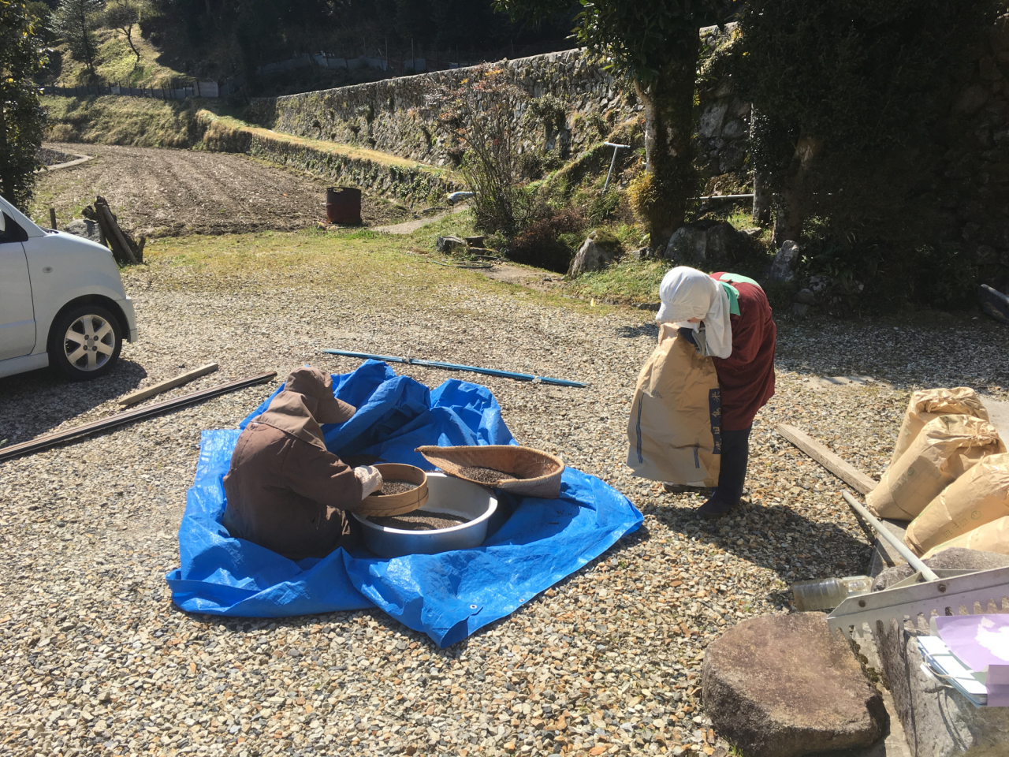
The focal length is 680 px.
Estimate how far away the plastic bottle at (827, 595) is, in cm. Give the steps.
Edge pixels: (794, 597), (871, 588)
True span ≈ 37.2 cm
Span in pixels = √((871 - 794)² + (597 - 588)²) = 78 px
Distance from the camera = focal length · true span / span in pixels = 680 · 37.2 / 78 = 324.3 cm
